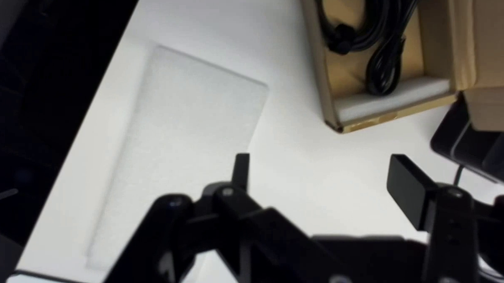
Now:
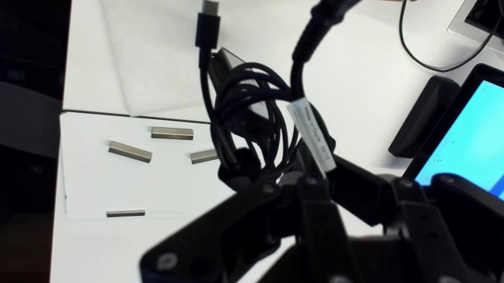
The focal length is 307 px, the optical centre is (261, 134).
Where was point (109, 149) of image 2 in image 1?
out of view
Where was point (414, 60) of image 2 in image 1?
hidden
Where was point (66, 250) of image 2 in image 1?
out of view
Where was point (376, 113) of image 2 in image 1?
out of view
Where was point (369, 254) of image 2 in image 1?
on the gripper
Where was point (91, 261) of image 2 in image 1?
out of view
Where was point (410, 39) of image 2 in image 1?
hidden
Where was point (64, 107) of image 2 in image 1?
[21, 265]
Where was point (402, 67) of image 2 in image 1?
hidden
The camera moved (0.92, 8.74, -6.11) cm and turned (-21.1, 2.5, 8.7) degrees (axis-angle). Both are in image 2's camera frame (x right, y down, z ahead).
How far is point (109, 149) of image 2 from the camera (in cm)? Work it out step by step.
In image 1: out of view, so can't triangulate
Depth ~ 44.5 cm
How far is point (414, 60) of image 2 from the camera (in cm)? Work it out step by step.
In image 1: hidden, so can't triangulate
Depth ~ 51.6 cm
